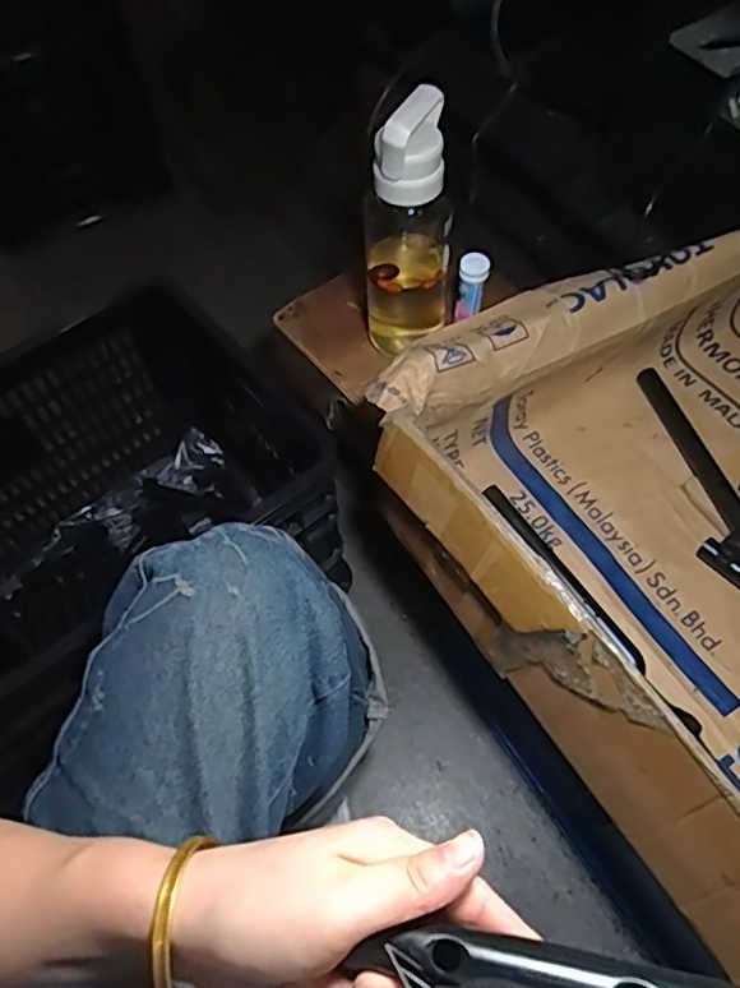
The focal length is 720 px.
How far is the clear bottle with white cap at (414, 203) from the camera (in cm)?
75.5
